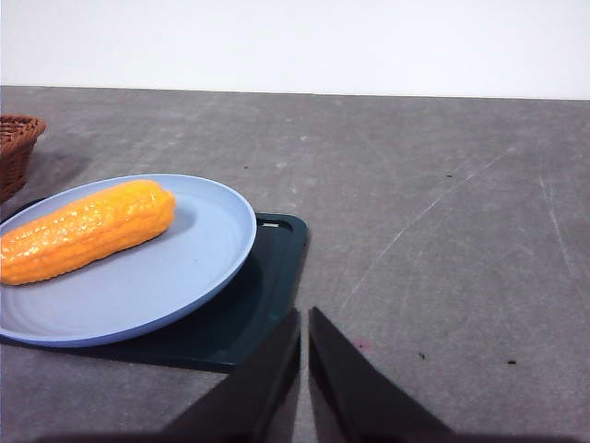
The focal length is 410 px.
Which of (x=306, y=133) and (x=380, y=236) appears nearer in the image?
(x=380, y=236)

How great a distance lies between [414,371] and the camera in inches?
9.73

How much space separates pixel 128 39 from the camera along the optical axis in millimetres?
693

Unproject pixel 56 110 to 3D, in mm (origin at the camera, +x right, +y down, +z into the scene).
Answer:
(-382, -171, 649)

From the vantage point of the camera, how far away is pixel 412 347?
26.2 centimetres

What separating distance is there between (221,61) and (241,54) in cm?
3.7

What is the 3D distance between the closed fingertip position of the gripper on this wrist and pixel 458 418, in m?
0.149

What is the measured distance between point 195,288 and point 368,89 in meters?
0.510

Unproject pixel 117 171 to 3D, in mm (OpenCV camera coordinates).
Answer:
(-209, -56, 473)

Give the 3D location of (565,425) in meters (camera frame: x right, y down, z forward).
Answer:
(0.138, 0.108, 0.218)

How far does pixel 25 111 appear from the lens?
2.131 feet

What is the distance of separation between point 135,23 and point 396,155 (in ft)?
1.601

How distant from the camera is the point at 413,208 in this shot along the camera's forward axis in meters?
0.401

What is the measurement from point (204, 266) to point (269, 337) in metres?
0.227

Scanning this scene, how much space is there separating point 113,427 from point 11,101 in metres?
0.675

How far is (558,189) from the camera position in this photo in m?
0.427

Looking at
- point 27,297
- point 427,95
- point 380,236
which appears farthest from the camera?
point 427,95

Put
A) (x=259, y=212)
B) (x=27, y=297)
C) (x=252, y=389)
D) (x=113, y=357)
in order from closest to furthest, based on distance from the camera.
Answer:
(x=252, y=389)
(x=113, y=357)
(x=27, y=297)
(x=259, y=212)

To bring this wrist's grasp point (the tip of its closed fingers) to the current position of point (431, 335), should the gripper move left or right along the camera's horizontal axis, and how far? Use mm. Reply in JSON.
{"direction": "right", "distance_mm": 83}

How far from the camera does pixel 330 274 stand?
0.321 metres

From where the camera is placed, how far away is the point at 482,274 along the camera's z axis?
0.319 metres

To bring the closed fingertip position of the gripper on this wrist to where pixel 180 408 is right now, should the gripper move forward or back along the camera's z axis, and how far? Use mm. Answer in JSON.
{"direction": "forward", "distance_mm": 105}

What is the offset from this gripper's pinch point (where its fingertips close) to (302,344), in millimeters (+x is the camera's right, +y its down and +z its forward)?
(-1, 49, 139)

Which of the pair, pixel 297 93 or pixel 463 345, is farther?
pixel 297 93

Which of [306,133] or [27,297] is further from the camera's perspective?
[306,133]

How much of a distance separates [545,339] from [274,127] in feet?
1.394

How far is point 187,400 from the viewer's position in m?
0.232
